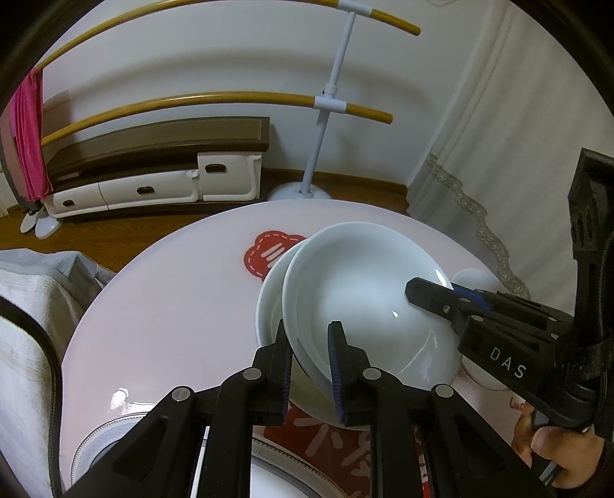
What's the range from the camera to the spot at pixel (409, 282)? 165 mm.
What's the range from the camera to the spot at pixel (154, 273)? 220 mm.
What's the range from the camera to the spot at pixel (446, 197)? 1251 mm.
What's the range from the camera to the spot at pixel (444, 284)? 158 mm.
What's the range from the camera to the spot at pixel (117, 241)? 1009 mm.
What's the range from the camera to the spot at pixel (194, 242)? 249 mm.
